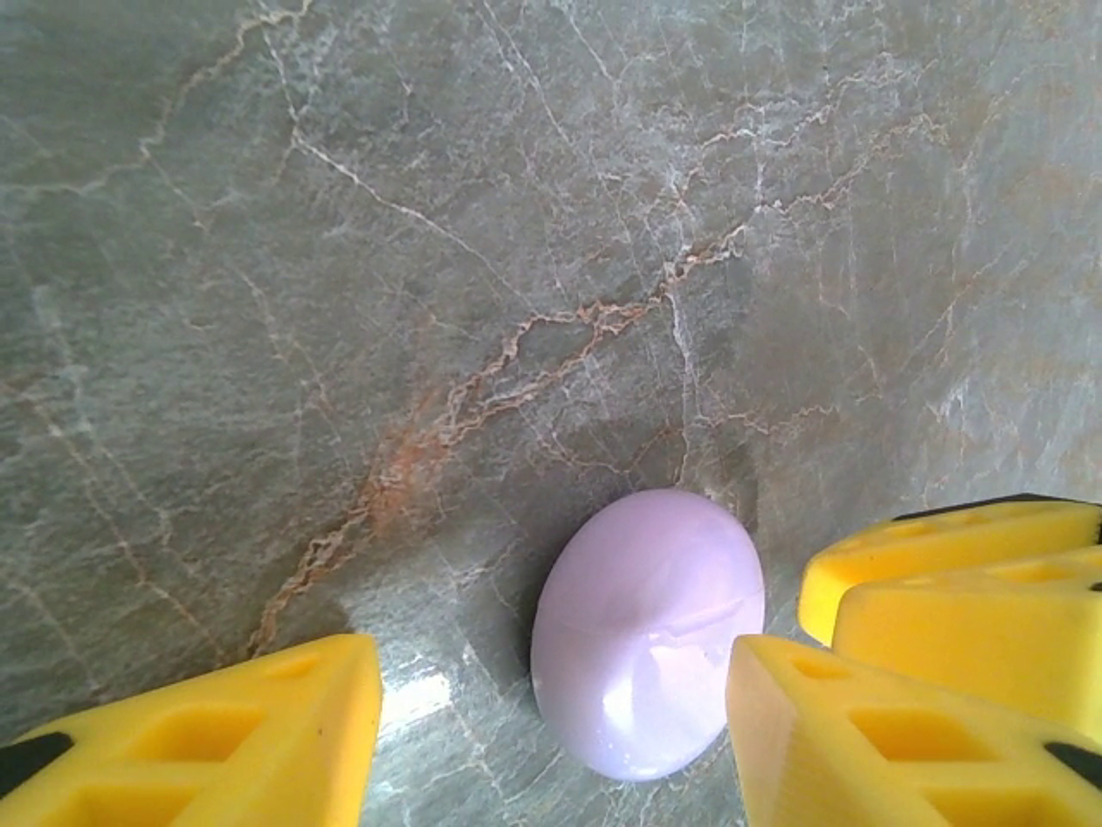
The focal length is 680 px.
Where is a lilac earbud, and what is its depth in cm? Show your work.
Position in the image: (651, 590)
Edges: (591, 768), (696, 495)
Apparent size = sqrt((696 - 591)**2 + (768 - 495)**2) = 292 px
Real size ~ 4.8 cm
Depth = focal length * real size / apparent size = 680 * 4.8 / 292 = 11.2 cm
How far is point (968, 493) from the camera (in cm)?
25.1
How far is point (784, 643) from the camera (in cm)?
8.4
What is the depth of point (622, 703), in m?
0.10
